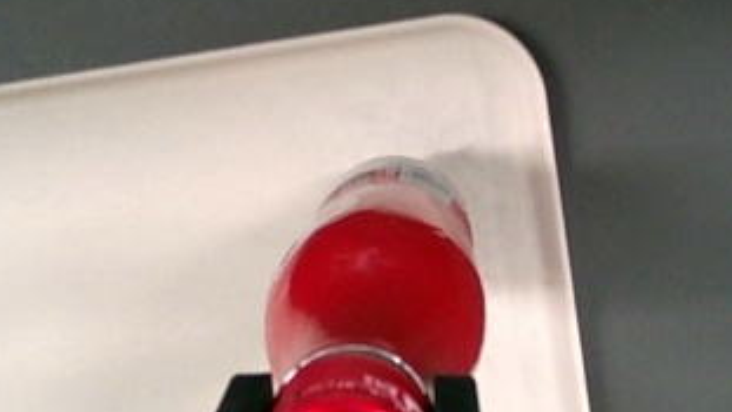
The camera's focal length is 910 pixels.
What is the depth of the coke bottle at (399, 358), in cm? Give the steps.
True size ≈ 4.4 cm
Edge pixels: (270, 354), (477, 361)
Size in pixels = sqrt((477 - 270)^2 + (361 - 354)^2) = 207 px
Distance from the camera = focal length * true size / size in pixels = 910 * 4.4 / 207 = 19.3 cm
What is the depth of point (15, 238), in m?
0.367
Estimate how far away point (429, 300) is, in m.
0.185
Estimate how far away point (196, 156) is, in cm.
35.6
